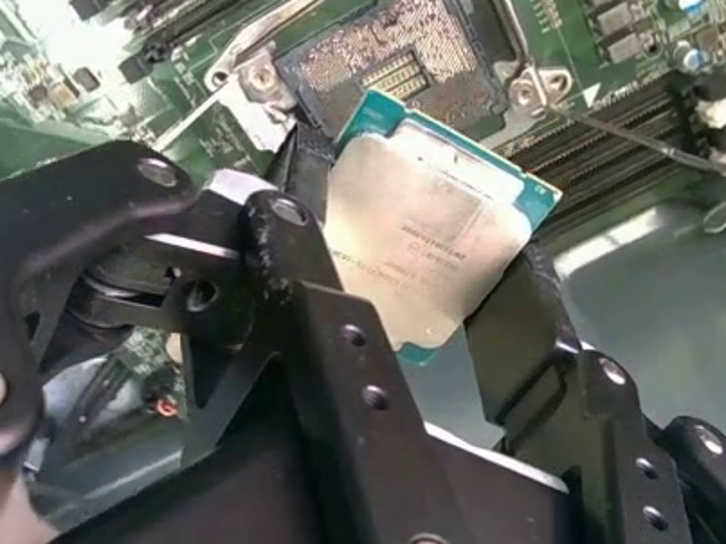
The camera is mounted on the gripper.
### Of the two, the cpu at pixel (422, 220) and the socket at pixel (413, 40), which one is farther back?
The socket

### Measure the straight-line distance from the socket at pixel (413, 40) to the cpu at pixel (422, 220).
3.9 in

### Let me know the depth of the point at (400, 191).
5.5 in

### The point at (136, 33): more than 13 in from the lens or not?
Nope

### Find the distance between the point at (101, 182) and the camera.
3.9 in

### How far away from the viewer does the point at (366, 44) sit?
8.6 in

